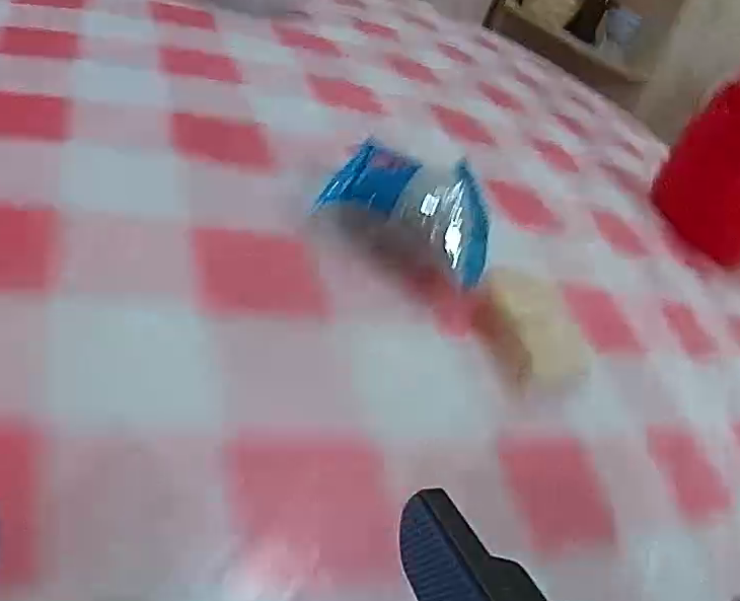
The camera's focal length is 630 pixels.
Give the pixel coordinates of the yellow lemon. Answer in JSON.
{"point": null}
What's the distance from my viewpoint to the blue snack packet? In millimetres, please. No need to be exact. Answer in JSON.
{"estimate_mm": 297}
I want to know how far the point at 486,463 is from the point at 195,312. In millimetres, please. No need to be exact. Answer in JSON.
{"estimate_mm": 125}
Locate the checked tablecloth and estimate the distance from the camera (millimetres). Answer in JSON.
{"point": [4, 277], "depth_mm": 194}
